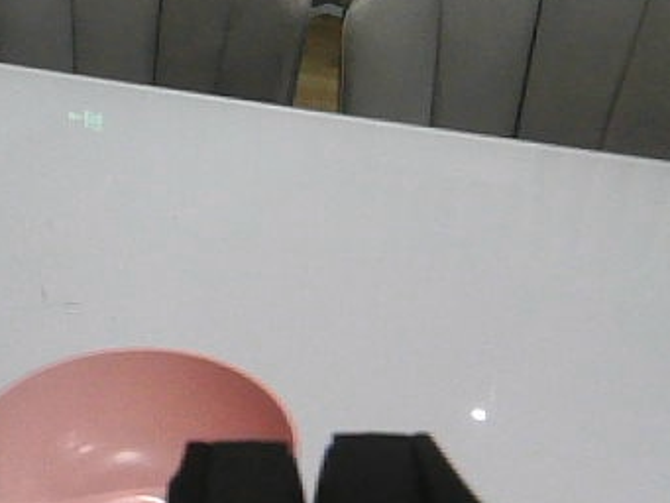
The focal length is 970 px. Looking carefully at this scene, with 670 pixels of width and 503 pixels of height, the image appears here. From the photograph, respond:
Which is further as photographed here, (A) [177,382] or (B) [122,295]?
(B) [122,295]

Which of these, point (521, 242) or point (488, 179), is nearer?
point (521, 242)

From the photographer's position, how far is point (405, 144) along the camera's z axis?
2.796ft

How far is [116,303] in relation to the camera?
582mm

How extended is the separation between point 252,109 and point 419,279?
32.8 centimetres

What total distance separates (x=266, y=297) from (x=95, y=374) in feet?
0.606

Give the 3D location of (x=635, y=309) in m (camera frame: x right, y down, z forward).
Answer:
(0.192, 0.037, 0.633)

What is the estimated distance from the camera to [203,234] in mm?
669

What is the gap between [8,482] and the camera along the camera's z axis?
1.261 feet

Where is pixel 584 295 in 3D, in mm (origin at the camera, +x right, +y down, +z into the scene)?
(163, 29, 642)

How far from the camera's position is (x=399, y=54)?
4.146ft

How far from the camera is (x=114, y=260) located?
62.7cm

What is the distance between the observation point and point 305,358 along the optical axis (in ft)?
1.801

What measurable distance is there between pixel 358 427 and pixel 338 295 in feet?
0.422

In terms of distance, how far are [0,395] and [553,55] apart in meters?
1.042

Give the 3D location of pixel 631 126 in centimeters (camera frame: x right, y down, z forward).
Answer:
(37.3, -15.7, 124.3)

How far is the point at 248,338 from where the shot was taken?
56.2 centimetres

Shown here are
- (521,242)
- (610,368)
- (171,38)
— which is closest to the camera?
(610,368)

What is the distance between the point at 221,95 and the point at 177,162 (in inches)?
24.94

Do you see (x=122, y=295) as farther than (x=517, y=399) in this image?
Yes

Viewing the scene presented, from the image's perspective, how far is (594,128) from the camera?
4.203 ft

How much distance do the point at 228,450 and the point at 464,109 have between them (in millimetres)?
1252

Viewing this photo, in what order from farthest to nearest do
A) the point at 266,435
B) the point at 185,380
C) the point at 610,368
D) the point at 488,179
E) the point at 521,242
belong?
1. the point at 488,179
2. the point at 521,242
3. the point at 610,368
4. the point at 185,380
5. the point at 266,435
